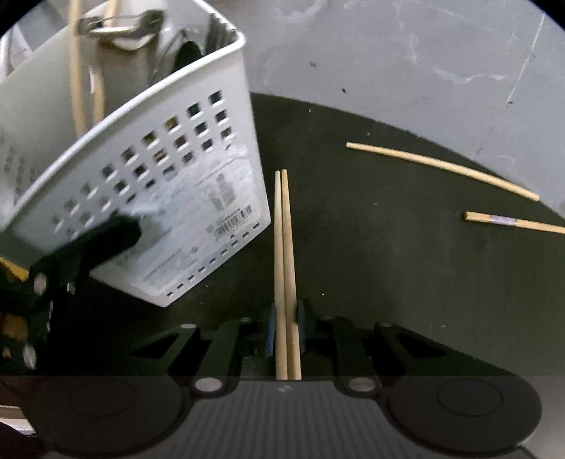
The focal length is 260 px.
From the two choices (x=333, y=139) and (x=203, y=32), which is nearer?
(x=203, y=32)

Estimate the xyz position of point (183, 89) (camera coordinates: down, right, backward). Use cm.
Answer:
(-5.4, -3.8, -7.7)

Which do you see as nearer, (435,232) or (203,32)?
(203,32)

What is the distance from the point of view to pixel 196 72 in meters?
0.075

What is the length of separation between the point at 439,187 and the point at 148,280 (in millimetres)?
248

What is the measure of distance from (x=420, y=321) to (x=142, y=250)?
18.6 centimetres

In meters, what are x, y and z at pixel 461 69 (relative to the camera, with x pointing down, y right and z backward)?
(-0.152, 0.151, -0.158)

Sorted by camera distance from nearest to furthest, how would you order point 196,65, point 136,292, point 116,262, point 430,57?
point 196,65
point 116,262
point 136,292
point 430,57

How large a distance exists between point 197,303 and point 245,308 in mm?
38

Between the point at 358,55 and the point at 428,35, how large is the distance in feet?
0.235

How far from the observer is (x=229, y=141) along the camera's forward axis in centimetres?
11.4

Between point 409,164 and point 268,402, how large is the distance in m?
0.240

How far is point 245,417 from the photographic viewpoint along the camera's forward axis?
4.5 cm

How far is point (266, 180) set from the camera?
0.226 meters

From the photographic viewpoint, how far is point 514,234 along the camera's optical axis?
188mm

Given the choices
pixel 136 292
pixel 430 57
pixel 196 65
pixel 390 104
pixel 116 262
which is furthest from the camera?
pixel 390 104

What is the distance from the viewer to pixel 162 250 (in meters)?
0.135

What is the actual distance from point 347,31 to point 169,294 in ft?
0.872

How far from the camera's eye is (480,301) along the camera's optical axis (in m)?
0.169

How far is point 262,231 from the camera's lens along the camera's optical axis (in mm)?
206

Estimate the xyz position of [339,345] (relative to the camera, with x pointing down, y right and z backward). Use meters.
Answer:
(0.031, 0.015, -0.074)

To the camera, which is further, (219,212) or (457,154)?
(457,154)

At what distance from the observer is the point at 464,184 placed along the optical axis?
0.214 metres
